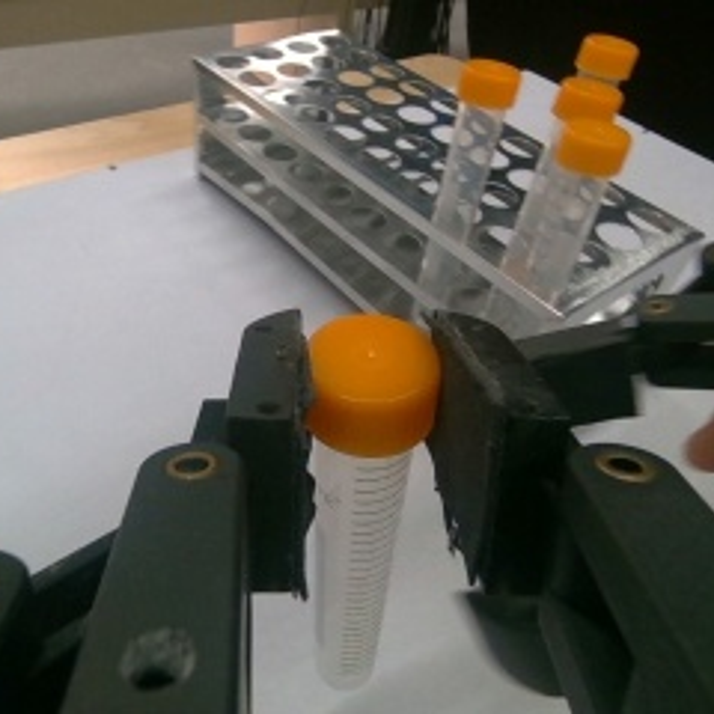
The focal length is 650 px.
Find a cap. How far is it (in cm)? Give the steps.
Position in the image: (590, 150)
Edge pixels: (560, 135), (625, 157)
Apparent span = √((625 - 560)² + (157 - 135)²) = 69 px
Real span ≈ 2.0 cm
Depth = focal length × real span / apparent span = 650 × 2.0 / 69 = 18.8 cm
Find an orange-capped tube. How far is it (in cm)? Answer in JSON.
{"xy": [373, 352], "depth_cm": 9.7}
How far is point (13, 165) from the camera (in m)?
0.42
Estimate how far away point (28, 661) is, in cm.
6.1
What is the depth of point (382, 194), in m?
0.27
